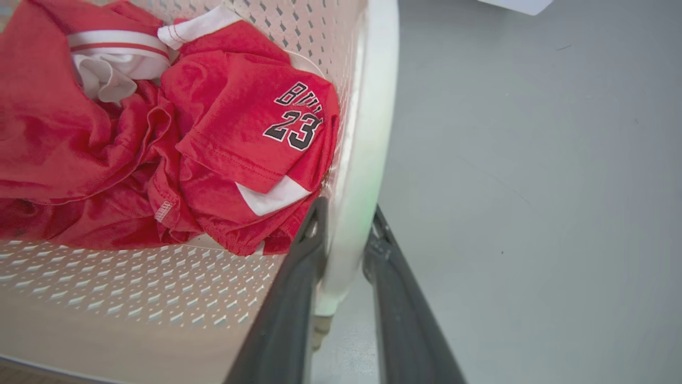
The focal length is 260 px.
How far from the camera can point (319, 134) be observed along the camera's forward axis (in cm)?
21.0

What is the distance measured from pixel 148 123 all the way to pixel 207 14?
95 millimetres

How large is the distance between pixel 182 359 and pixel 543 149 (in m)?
0.331

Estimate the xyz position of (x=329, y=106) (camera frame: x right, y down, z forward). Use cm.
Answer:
(-0.8, -6.8, 21.6)

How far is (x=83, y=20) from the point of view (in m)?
0.183

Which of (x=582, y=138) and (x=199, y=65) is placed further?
(x=582, y=138)

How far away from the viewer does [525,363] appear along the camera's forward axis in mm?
254

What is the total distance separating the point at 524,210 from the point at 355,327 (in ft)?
0.664

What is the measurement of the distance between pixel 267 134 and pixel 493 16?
247 millimetres

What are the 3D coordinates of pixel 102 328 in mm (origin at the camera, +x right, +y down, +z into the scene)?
(-127, 75, 135)

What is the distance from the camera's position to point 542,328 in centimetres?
25.5

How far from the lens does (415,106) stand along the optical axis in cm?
25.1

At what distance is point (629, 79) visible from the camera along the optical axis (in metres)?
0.254

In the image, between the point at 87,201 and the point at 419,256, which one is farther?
the point at 419,256

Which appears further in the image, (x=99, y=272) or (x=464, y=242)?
(x=464, y=242)

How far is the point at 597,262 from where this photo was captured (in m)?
0.258

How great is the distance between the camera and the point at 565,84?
0.830ft

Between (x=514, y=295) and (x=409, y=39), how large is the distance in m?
0.271

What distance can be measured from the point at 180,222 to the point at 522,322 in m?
0.328

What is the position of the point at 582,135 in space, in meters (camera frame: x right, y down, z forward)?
(0.245, -0.054, 0.255)

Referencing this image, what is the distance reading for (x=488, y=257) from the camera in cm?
25.4
